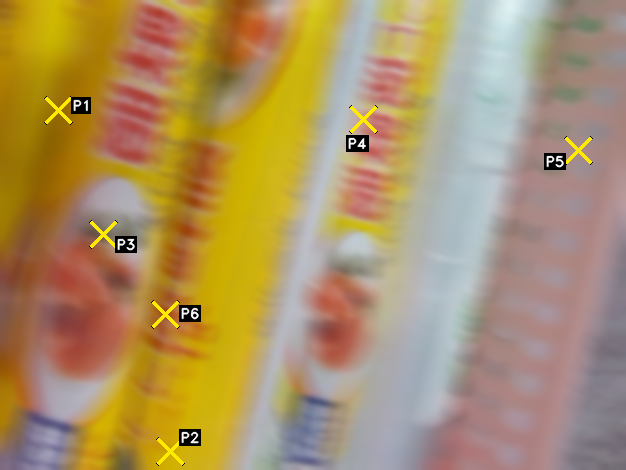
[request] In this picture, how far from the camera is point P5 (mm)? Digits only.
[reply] 280
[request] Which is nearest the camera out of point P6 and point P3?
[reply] point P3
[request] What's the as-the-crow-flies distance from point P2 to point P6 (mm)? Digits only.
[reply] 41
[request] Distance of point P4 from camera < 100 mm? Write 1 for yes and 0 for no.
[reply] 0
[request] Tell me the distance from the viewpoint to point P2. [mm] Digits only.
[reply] 183
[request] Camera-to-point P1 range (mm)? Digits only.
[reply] 164
